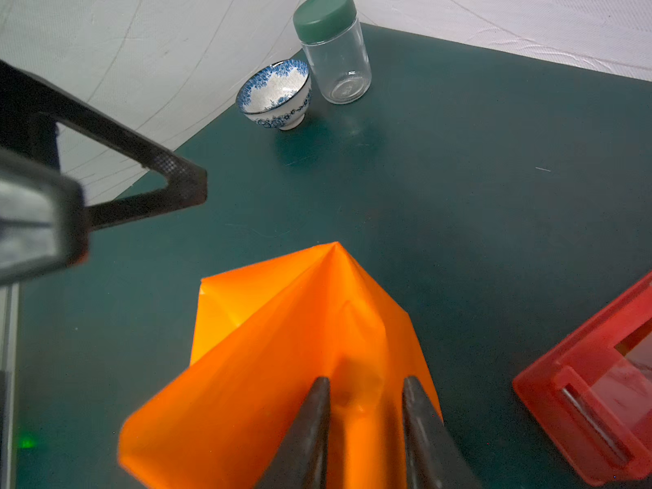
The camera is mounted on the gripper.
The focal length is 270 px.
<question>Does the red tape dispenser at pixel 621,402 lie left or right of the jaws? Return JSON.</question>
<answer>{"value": "right"}</answer>
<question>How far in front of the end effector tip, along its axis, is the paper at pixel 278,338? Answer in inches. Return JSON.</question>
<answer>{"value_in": 0.2}</answer>
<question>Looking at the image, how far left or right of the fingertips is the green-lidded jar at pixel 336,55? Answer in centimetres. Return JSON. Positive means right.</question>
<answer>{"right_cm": -3.2}</answer>
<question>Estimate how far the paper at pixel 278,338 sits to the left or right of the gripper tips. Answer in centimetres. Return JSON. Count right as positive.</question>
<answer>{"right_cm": -2.7}</answer>
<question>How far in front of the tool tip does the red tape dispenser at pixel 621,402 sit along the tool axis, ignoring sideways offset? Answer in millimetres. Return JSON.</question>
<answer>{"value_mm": 20}</answer>
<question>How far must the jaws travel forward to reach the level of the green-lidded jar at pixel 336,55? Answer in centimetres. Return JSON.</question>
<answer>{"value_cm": 36.7}</answer>
